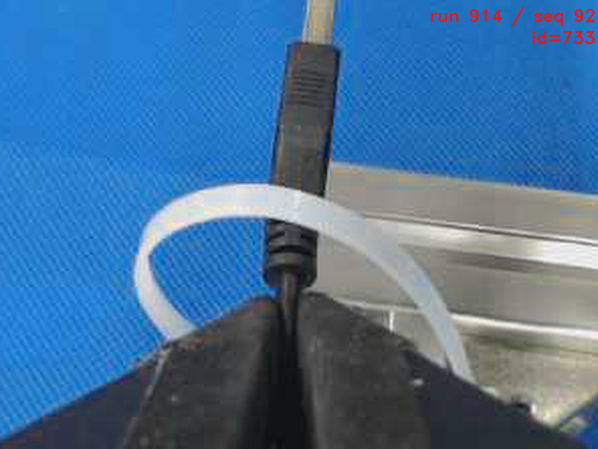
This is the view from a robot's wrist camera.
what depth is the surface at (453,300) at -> 20.6 cm
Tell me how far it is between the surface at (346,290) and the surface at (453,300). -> 1.7 cm
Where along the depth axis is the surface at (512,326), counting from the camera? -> 20.4 cm
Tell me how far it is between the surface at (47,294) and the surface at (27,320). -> 0.6 cm
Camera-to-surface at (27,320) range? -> 23.2 cm
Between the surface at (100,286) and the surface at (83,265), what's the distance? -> 0.5 cm
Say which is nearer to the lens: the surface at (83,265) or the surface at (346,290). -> the surface at (346,290)
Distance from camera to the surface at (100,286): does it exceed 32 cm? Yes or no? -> no
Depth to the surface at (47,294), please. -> 23.5 cm
